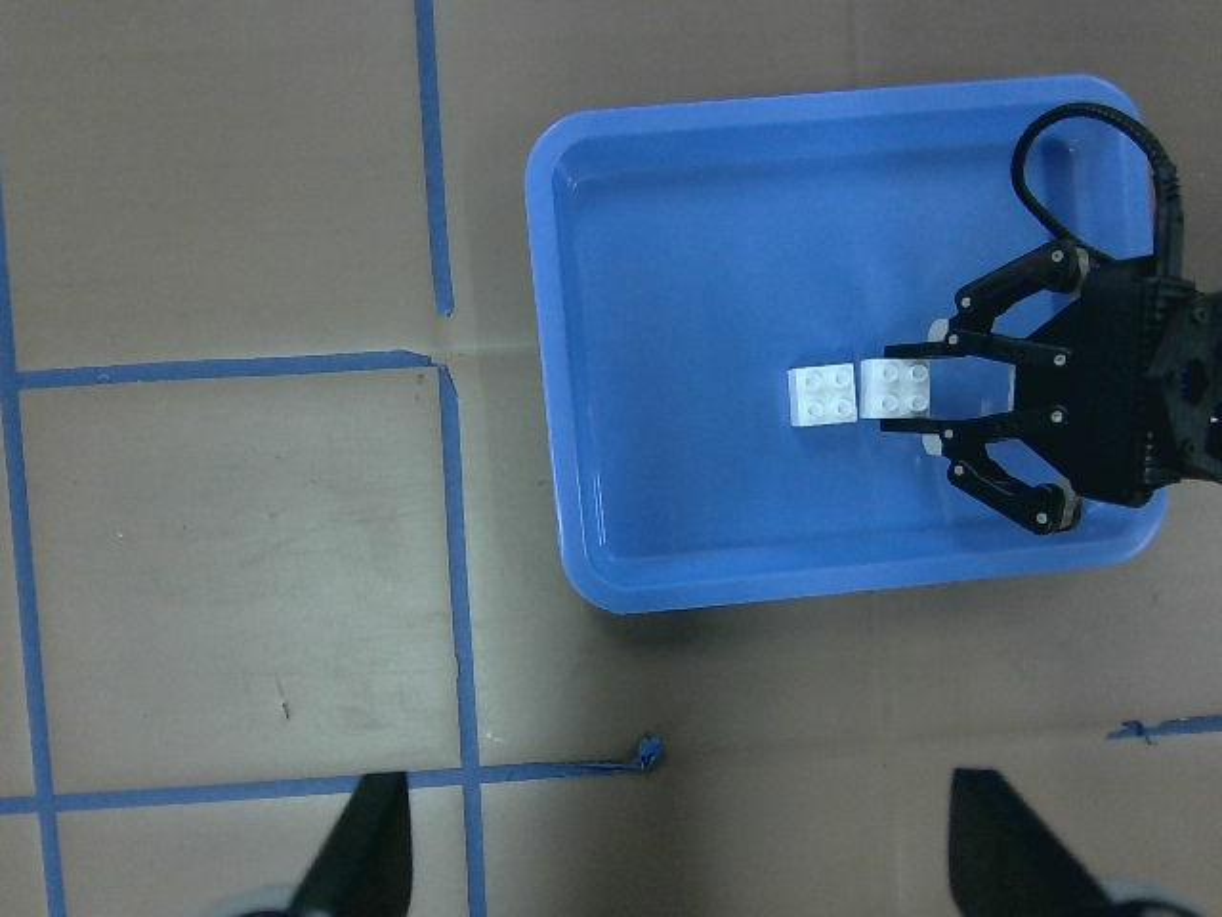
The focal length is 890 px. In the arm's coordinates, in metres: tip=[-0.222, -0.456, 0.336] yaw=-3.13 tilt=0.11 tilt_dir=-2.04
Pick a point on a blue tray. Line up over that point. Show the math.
Blue tray: pixel (722, 243)
Where the gripper would land: (612, 556)
Gap right in the image ≈ 0.066 m
Gap up in the image ≈ 0.174 m
Image right, in the arm's axes = (cos(yaw), sin(yaw)) = (cos(-3.13), sin(-3.13)) = (-1.000, -0.012)
Image up, in the arm's axes = (-sin(yaw), cos(yaw)) = (0.012, -1.000)
Move = gap right × image right + gap up × image up = 0.066 × (-1.000, -0.012) + 0.174 × (0.012, -1.000) = (-0.064, -0.175) m
Target = tip + move = (-0.222, -0.456) + (-0.064, -0.175) = (-0.286, -0.631) m
Length of the move = √((-0.064)² + (-0.175)²) = 0.186 m
Lined up to begin with (within 0.02 m)? 0.186 ≥ 0.02, so no
